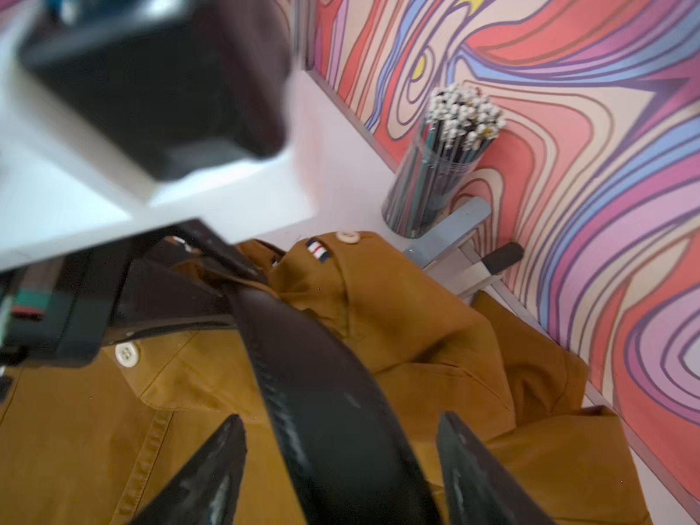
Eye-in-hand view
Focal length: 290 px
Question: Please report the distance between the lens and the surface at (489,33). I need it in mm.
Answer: 348

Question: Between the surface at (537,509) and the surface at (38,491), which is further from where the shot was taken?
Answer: surface at (38,491)

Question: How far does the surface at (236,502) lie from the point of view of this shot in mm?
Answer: 79

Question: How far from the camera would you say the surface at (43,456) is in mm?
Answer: 264

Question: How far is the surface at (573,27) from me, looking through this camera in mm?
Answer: 292

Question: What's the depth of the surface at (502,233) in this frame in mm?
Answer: 449

